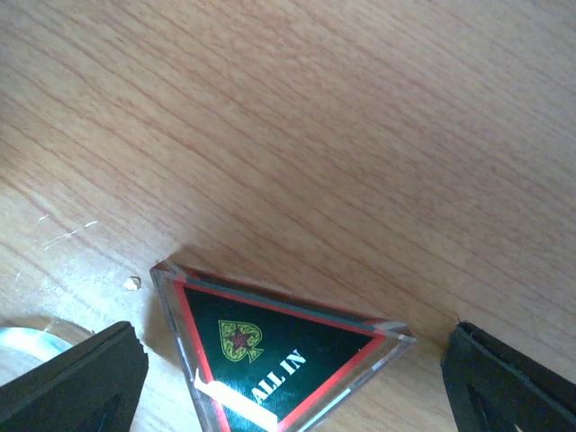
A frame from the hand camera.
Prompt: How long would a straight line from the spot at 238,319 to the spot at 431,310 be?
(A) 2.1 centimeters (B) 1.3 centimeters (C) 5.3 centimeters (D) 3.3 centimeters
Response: C

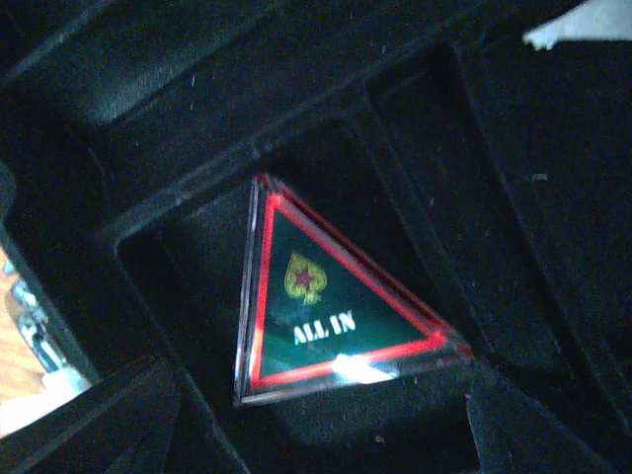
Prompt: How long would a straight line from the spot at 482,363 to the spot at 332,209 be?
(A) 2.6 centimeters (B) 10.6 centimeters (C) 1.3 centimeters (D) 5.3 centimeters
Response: D

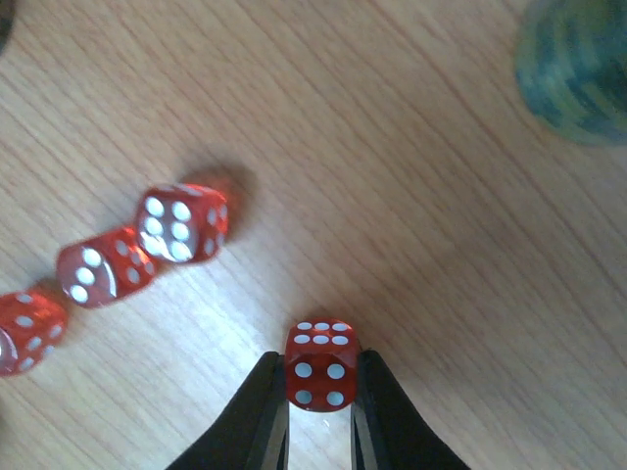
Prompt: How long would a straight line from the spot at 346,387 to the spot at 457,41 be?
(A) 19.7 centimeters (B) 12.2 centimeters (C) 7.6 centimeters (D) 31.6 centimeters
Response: C

